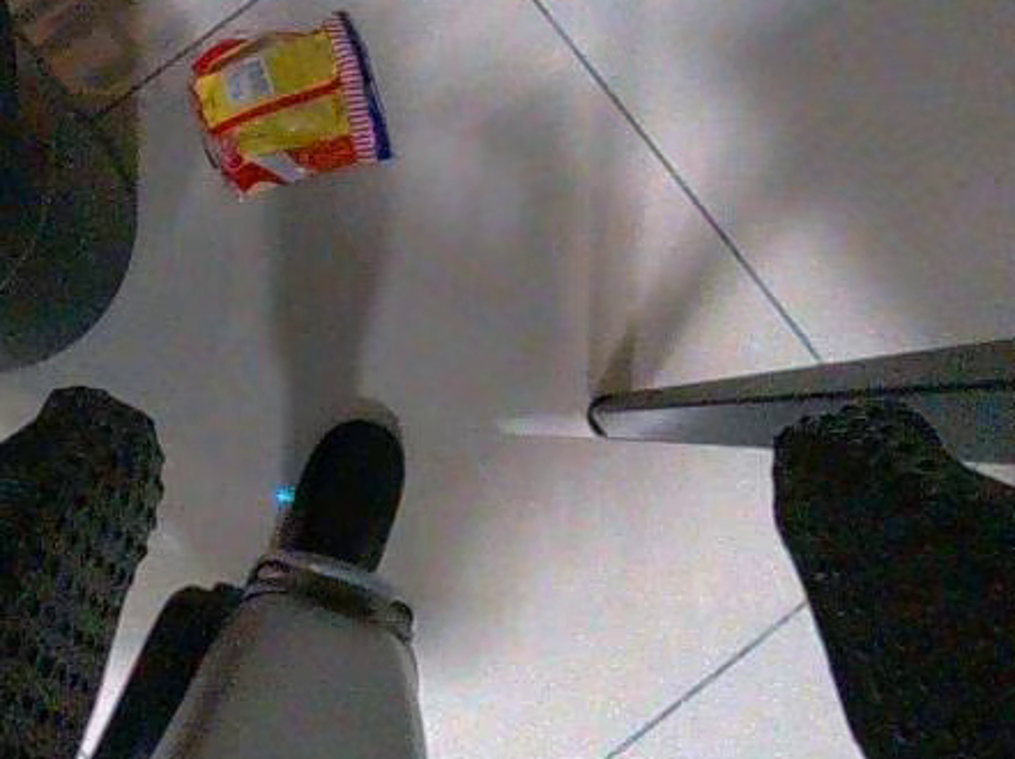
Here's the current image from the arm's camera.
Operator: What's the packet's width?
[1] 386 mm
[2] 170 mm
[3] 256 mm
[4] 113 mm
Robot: [4] 113 mm
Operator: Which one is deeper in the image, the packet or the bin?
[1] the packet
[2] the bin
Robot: [1] the packet
